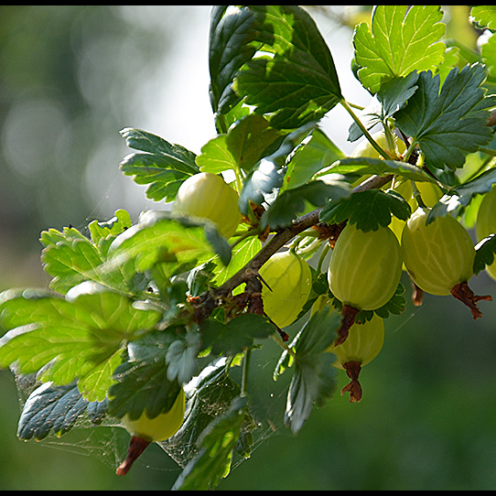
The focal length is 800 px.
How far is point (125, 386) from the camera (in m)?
0.179
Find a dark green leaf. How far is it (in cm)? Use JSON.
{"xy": [229, 58], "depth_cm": 19.8}
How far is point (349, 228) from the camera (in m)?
0.199
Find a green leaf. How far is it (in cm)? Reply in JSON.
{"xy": [68, 335], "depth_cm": 18.0}
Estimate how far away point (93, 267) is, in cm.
19.8
